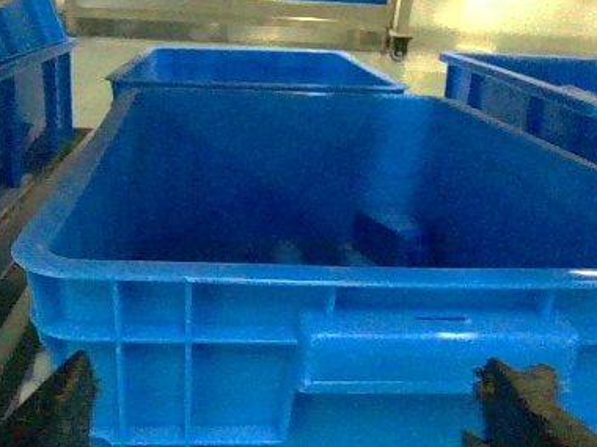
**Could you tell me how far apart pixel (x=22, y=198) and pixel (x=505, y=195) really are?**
The distance of pixel (x=22, y=198) from pixel (x=505, y=195) is about 0.560 m.

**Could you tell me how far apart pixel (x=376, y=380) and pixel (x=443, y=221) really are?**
The distance of pixel (x=376, y=380) from pixel (x=443, y=221) is about 0.399 m.

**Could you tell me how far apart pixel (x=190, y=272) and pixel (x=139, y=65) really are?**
The distance of pixel (x=190, y=272) from pixel (x=139, y=65) is about 0.664 m.

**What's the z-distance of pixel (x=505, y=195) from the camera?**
In camera coordinates, pixel (x=505, y=195) has a depth of 0.503 m.

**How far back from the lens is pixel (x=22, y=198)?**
The z-distance from the camera to pixel (x=22, y=198) is 0.756 m.

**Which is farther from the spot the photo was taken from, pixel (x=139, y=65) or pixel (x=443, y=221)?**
Of pixel (x=139, y=65) and pixel (x=443, y=221), the camera is farther from pixel (x=139, y=65).

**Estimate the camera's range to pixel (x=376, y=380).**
Pixel (x=376, y=380) lies at roughly 0.233 m from the camera.

